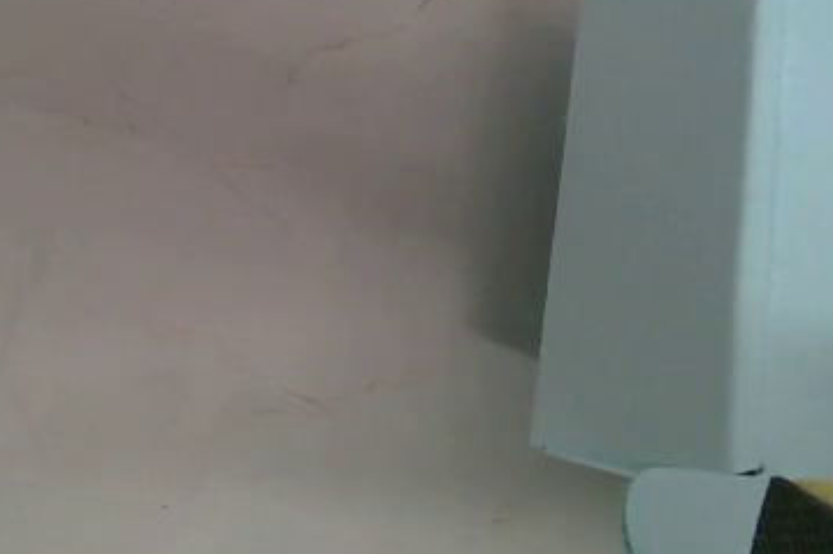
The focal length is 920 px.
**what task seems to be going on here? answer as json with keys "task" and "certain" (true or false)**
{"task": "possibly handling or opening a pale box, but one frame doesn't make it clear", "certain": false}

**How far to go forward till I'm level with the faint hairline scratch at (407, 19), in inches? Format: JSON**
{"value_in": 5.1}

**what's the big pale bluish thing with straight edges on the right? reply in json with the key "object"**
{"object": "looks like a cardboard box"}

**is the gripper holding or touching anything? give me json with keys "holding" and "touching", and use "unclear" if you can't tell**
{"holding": "unclear", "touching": "unclear"}

